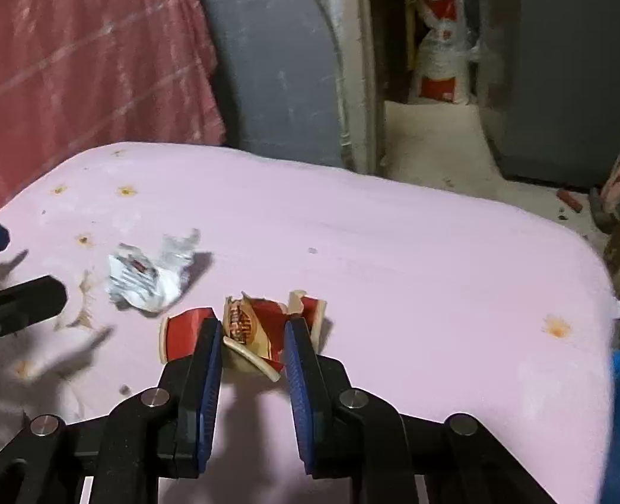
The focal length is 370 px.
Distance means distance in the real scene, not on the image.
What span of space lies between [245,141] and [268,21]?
268mm

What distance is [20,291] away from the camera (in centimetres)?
11.3

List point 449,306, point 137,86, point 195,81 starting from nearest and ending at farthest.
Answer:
point 449,306 < point 137,86 < point 195,81

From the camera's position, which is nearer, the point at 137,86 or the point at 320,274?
the point at 320,274

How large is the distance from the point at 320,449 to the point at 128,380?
0.11 m

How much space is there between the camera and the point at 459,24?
1.12 m

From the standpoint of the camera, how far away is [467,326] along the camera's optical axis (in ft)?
0.48

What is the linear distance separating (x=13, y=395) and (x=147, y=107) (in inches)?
16.51

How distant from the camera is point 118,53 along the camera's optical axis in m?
0.36

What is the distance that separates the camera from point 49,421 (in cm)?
5.7

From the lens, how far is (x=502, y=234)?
0.18 m

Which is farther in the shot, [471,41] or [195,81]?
[471,41]

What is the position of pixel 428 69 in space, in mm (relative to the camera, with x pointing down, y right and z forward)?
(-712, 500, 1280)

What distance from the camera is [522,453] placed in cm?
10.4

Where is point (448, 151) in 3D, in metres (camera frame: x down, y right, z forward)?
(-0.323, 0.469, 1.121)

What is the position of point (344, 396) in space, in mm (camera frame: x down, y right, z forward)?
(33, 9, 79)

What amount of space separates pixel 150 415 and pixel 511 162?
1123mm

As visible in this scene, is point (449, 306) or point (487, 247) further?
point (487, 247)

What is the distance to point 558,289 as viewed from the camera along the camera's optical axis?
152 millimetres

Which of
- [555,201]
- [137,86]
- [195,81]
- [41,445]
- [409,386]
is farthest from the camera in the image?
[555,201]

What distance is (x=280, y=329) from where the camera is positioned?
4.94 inches

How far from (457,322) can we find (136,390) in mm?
142

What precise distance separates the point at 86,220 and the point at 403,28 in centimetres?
135.7
